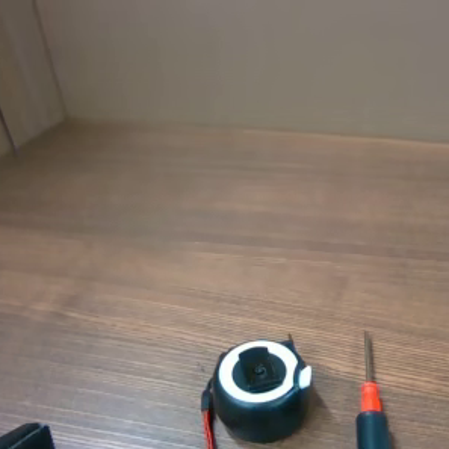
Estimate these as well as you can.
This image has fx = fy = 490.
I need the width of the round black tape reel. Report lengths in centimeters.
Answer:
5.2
